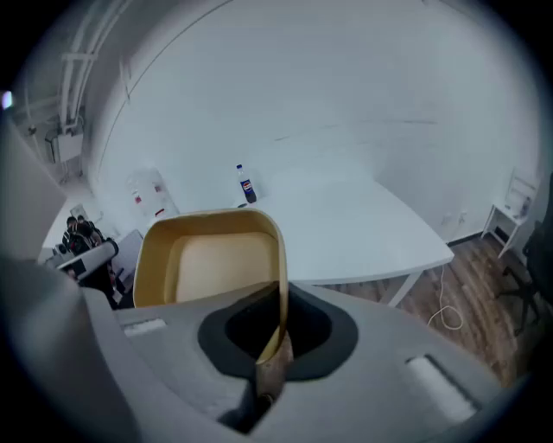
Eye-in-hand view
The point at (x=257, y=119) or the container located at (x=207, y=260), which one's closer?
That's the container located at (x=207, y=260).
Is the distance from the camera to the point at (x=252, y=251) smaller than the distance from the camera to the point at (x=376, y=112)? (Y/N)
Y
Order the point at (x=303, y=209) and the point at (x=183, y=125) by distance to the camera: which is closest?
I'd say the point at (x=303, y=209).
